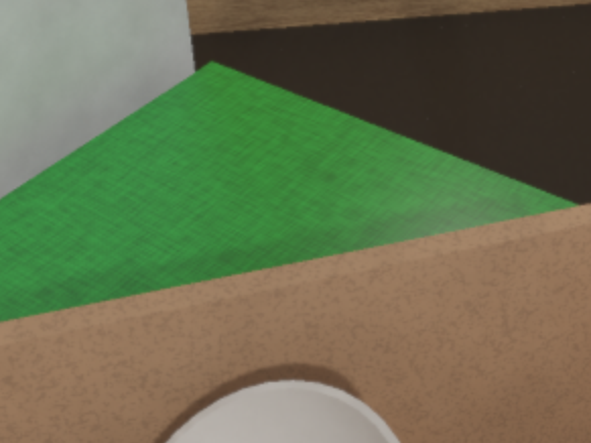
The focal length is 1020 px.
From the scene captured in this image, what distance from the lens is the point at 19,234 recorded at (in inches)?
29.88

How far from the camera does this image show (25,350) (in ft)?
1.199

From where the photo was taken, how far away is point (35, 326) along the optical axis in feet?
1.207

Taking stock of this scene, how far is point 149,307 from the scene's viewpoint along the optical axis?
1.224 ft

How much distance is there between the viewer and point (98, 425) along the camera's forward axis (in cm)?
39.8
